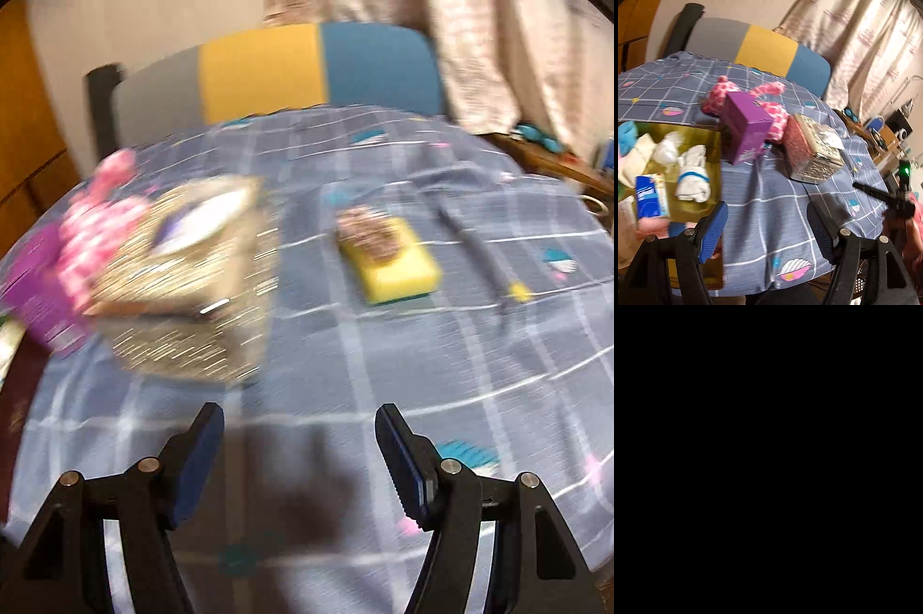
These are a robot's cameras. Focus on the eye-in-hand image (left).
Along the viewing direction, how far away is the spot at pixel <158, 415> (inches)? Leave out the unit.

8.1

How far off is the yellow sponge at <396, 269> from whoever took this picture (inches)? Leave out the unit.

10.3

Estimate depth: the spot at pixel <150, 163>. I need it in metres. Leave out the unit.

0.625

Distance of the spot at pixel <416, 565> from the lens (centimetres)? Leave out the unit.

11.9

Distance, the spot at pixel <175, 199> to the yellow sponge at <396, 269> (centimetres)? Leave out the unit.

20.7

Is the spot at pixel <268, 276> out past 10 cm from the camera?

yep

